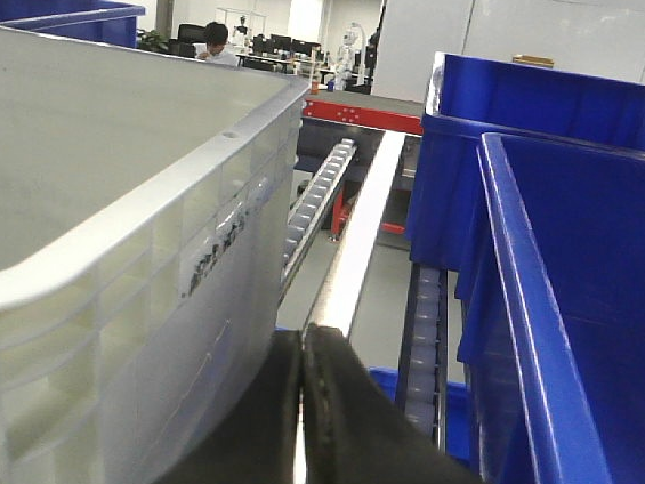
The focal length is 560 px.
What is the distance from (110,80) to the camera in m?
0.373

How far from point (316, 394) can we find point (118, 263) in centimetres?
7.6

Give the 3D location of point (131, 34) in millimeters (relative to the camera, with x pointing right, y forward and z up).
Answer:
(-376, 1094, 410)

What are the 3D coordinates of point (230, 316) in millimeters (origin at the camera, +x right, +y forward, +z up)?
(-47, 288, -38)

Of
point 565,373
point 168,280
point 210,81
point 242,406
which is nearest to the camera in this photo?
point 242,406

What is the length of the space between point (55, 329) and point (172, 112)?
0.271 m

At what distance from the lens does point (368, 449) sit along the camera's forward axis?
76mm

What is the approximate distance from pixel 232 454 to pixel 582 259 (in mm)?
561

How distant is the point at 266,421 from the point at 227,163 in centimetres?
16.0

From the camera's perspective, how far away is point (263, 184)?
30.0cm

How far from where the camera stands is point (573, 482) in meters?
0.171

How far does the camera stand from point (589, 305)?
0.589 m

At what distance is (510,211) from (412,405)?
19.7cm

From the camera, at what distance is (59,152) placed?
0.402m

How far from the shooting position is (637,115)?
2.922ft

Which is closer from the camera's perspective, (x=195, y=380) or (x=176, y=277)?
(x=176, y=277)

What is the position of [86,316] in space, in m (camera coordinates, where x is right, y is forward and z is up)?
(-0.058, 0.138, -0.018)

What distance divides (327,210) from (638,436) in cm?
44.5

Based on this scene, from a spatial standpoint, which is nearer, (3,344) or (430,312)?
(3,344)

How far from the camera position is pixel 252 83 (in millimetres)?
360

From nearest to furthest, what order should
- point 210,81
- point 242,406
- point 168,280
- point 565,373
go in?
point 242,406
point 168,280
point 565,373
point 210,81

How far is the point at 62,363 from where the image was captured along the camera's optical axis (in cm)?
13.5
